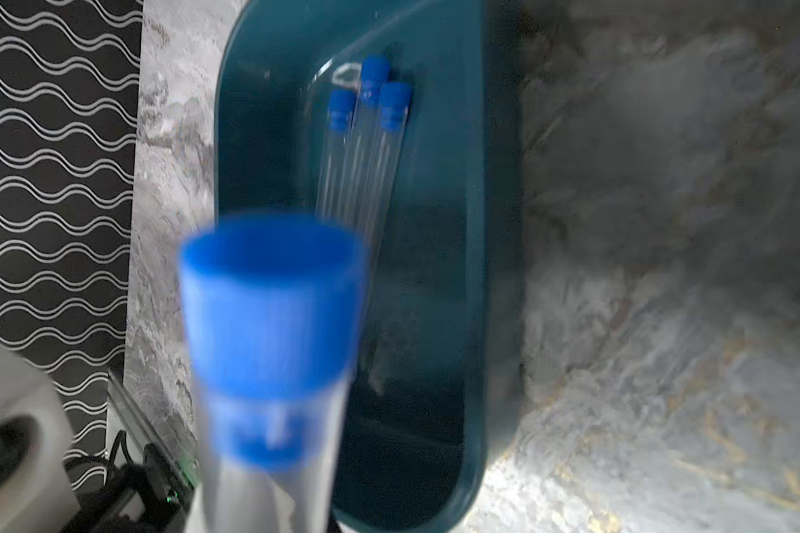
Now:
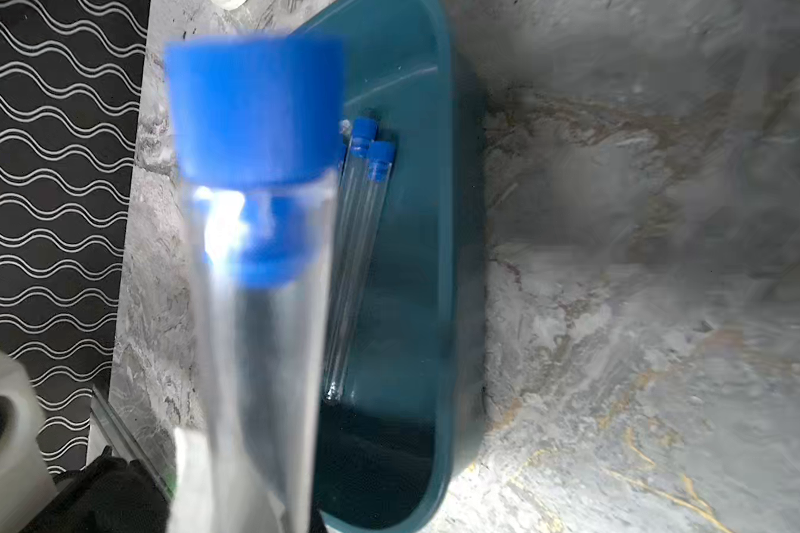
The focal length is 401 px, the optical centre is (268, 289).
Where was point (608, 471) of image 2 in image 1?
[681, 462]
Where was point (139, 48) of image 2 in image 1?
[137, 16]
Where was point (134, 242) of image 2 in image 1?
[140, 221]
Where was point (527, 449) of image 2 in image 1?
[576, 435]
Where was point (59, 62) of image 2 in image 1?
[54, 35]
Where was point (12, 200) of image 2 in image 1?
[15, 183]
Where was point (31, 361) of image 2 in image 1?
[45, 347]
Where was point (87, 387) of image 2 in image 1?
[102, 371]
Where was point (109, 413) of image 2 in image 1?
[125, 397]
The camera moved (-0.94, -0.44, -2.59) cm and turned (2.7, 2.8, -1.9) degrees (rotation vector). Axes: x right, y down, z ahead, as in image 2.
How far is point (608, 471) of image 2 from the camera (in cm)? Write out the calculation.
Match in image 1: (681, 462)
Lens distortion: small, but non-square pixels can throw off triangulation
Depth by eye: about 16.5 cm
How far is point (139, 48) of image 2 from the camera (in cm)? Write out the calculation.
Match in image 1: (137, 16)
Lens distortion: small, but non-square pixels can throw off triangulation
Depth by eye: about 63.6 cm
